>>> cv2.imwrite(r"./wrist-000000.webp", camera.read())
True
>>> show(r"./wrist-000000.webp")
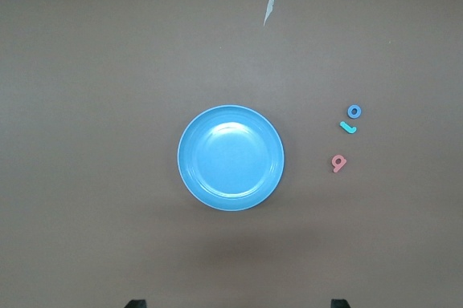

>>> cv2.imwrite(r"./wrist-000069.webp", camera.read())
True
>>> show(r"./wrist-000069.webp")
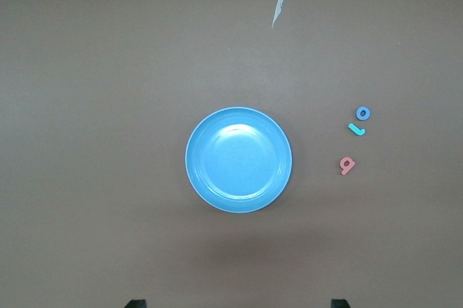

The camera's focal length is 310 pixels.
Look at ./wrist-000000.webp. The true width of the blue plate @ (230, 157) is 20 centimetres.
